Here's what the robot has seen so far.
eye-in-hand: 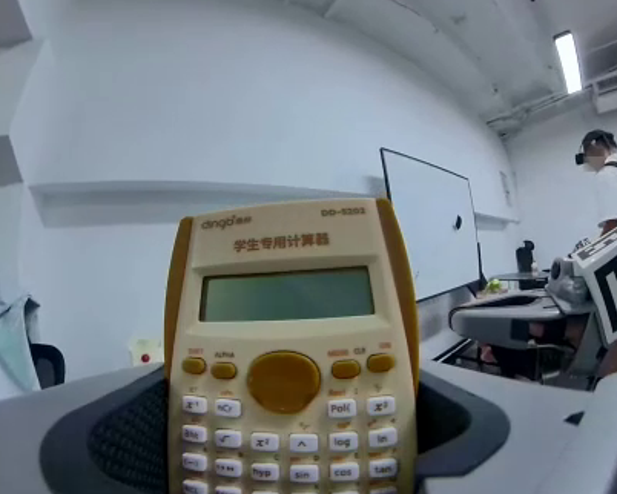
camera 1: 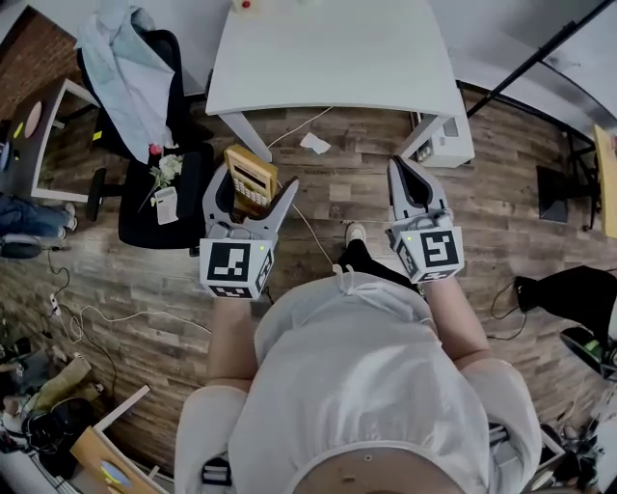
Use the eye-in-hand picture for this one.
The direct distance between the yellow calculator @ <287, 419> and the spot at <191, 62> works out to 140.9 centimeters.
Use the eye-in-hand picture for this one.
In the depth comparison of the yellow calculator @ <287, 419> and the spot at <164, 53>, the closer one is the yellow calculator @ <287, 419>.
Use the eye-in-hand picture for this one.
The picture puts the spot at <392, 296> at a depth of 8.6 centimeters.
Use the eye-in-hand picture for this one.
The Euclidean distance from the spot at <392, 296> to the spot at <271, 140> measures 116.3 centimeters.
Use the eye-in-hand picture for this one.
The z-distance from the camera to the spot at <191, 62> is 88.6 centimeters.
